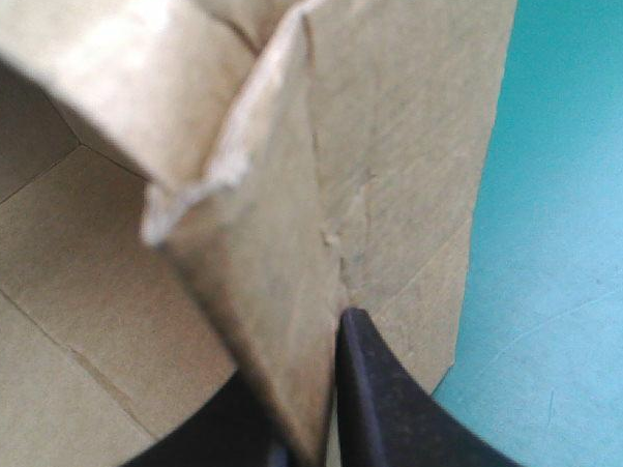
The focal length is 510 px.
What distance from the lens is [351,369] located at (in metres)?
0.092

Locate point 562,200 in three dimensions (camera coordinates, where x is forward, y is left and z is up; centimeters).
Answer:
(24.1, -11.8, 1.6)

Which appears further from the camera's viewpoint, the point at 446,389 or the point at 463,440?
the point at 446,389

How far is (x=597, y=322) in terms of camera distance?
21.5 centimetres

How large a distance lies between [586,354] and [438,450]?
174 mm

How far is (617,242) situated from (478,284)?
0.204ft

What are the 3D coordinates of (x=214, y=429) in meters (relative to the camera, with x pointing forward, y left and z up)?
(0.072, 0.013, -0.027)

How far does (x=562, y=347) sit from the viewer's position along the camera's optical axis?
215 mm

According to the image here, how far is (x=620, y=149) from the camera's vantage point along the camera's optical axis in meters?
0.244

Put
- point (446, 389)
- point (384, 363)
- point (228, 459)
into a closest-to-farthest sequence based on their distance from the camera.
point (228, 459), point (384, 363), point (446, 389)

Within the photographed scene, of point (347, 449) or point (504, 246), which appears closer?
point (347, 449)

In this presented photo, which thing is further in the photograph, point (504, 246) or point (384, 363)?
point (504, 246)

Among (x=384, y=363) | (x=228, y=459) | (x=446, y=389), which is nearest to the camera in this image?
(x=228, y=459)

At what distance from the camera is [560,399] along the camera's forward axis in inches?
8.16

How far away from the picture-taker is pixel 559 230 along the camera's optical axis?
23.5 cm

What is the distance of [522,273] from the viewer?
23.0 centimetres

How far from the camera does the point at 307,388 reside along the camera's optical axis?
0.088 metres

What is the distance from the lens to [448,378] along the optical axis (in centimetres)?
21.9

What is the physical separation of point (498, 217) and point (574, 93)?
0.275ft

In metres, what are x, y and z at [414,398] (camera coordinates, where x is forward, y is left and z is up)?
(0.082, -0.016, -0.026)

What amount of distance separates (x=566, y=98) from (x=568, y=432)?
6.42 inches

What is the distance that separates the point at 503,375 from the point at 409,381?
145 millimetres

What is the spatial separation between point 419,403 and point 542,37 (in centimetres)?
27.2
